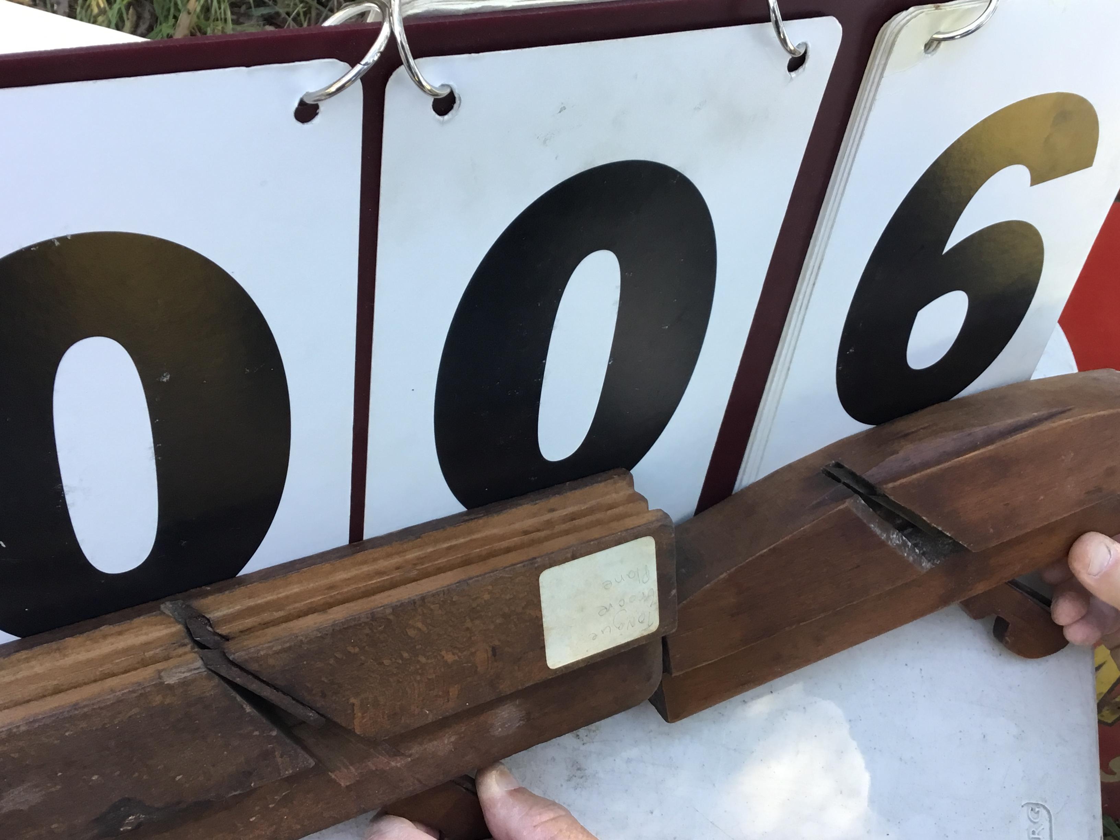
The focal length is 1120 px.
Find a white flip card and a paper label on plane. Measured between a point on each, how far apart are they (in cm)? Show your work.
White flip card: at (576, 260), depth: about 34.0 cm
Paper label on plane: at (599, 602), depth: about 36.4 cm
Gap across the image: about 10.8 cm
Depth gap = 36.4 - 34.0 = 2.4 cm
Distance = sqrt(gap across the image^2 + depth gap^2) = sqrt(10.8^2 + 2.4^2) = 11.1 cm
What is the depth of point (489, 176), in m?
0.310
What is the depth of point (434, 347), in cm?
33.4
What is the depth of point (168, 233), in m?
0.283
